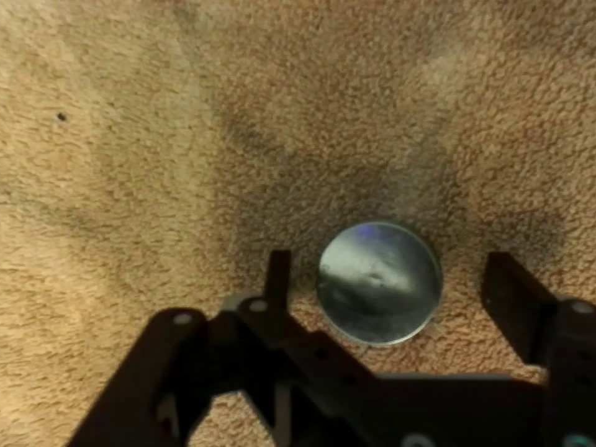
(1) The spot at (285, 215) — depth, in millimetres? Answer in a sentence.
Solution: The camera sees the spot at (285, 215) at a depth of 167 millimetres.
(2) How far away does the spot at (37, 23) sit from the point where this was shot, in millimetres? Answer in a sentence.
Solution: The scene depth at the spot at (37, 23) is 168 millimetres.
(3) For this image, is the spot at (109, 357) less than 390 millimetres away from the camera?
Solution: yep
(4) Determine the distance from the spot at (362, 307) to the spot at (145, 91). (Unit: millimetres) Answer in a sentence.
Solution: Taking depth into account, the spot at (362, 307) and the spot at (145, 91) are 111 millimetres apart.
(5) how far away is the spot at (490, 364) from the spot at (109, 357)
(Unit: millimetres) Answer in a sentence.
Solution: The segment joining the spot at (109, 357) and the spot at (490, 364) has a length of 141 millimetres.
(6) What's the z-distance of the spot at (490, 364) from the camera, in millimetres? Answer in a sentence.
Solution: The photo places the spot at (490, 364) at a depth of 168 millimetres.
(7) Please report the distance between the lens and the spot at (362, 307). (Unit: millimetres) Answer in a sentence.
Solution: The z-distance from the camera to the spot at (362, 307) is 159 millimetres.
